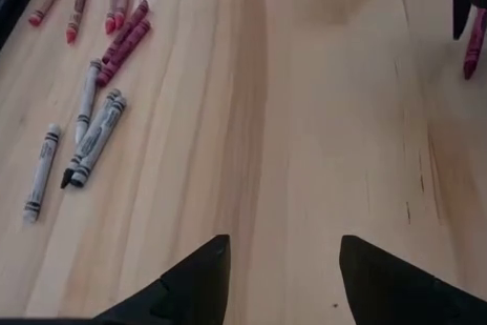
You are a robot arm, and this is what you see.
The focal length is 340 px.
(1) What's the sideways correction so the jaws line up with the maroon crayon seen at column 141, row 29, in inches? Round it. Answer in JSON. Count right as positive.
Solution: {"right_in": -5}
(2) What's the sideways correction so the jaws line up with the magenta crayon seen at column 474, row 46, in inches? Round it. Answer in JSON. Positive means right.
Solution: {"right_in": 6}
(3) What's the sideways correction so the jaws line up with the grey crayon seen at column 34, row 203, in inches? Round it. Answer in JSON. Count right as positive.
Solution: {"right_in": -7}
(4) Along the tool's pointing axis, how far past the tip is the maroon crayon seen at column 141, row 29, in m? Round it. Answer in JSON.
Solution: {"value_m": 0.24}
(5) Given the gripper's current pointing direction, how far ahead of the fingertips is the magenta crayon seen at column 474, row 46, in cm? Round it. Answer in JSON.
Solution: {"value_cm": 17}
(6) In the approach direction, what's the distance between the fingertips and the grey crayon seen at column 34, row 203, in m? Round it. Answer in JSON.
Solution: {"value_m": 0.12}
